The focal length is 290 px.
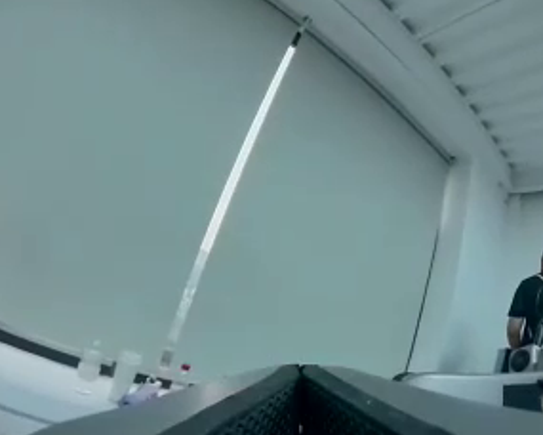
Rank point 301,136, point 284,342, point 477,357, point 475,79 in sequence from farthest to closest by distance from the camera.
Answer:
1. point 477,357
2. point 475,79
3. point 301,136
4. point 284,342

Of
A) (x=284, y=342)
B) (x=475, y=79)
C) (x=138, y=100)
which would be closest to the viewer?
(x=138, y=100)

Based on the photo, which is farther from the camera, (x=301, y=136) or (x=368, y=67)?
(x=368, y=67)

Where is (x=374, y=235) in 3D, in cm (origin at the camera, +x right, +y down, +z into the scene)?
(72.5, 12.7, 194.2)

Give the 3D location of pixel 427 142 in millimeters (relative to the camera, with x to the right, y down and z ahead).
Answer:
(1409, -698, 2353)

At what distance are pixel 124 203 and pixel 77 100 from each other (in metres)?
0.529

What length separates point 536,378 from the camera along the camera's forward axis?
9.9 cm

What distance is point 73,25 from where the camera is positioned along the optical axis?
3.719 feet

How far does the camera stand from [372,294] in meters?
1.903

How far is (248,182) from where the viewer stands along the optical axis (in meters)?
1.524

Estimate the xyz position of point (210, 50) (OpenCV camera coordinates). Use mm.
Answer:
(-346, -918, 1464)

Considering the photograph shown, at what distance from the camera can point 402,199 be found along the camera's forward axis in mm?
2122

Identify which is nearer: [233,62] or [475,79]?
[233,62]

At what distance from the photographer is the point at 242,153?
1515mm

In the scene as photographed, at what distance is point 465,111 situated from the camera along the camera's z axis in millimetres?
2183

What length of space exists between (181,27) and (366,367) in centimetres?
245.5

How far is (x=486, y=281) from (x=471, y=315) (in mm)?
449

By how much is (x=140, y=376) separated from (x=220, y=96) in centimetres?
145.4

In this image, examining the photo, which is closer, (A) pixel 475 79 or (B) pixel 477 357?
(A) pixel 475 79

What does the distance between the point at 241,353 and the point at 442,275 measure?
1810mm

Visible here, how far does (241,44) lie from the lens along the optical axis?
155.4 centimetres

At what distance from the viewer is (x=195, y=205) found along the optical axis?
138.4 cm

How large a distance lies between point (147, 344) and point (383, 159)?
6.338 ft
